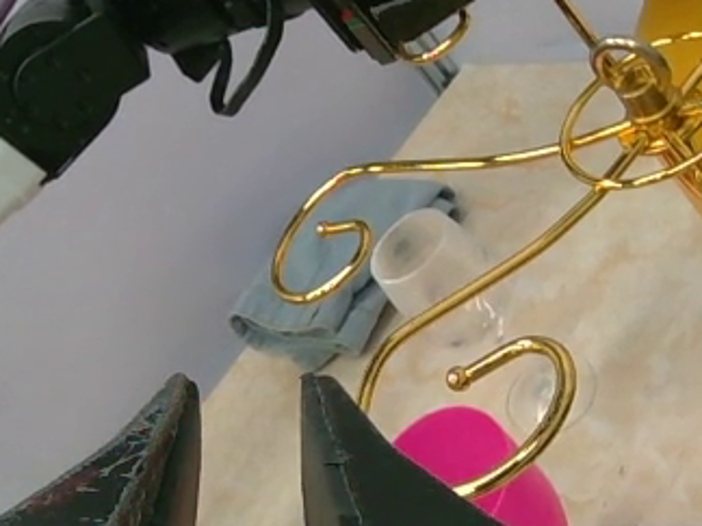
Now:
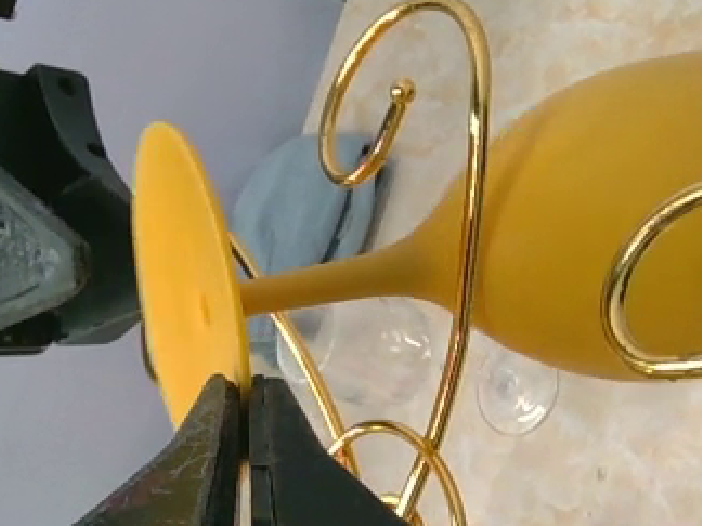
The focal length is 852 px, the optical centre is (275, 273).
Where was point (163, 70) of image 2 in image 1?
[272, 87]
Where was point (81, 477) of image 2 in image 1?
[51, 429]
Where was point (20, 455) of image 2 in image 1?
[6, 382]
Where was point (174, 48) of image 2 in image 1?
[288, 73]
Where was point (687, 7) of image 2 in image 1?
out of view
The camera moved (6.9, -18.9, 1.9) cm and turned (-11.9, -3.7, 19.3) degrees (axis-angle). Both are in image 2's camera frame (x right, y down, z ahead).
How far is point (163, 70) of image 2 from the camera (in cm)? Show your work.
Match in image 1: (272, 87)
Lens distortion: small
Corrected for the turn = (272, 87) rotated by (11.9, 3.7, -19.3) degrees = (231, -103)
Disparity in y = -103 − 70 = -173 px
Pixels from centre = -103 − 273 = -376 px
Depth = (focal length × move down − pixels from centre × move ahead) ÷ disparity = (852 × (-18.9) − (-376) × 1.9) ÷ (-173) = (-16102.8 − (-714.4)) ÷ (-173) = -15388.4 ÷ (-173) = 89.0 cm
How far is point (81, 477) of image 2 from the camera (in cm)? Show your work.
Match in image 1: (51, 429)
Lens distortion: small
Corrected for the turn = (51, 429) rotated by (11.9, 3.7, -19.3) degrees = (145, 306)
Disparity in y = 306 − 477 = -171 px
Pixels from centre = 306 − 273 = 33 px
Depth = (focal length × move down − pixels from centre × move ahead) ÷ disparity = (852 × (-18.9) − 33 × 1.9) ÷ (-171) = (-16102.8 − 62.7) ÷ (-171) = -16165.5 ÷ (-171) = 94.5 cm
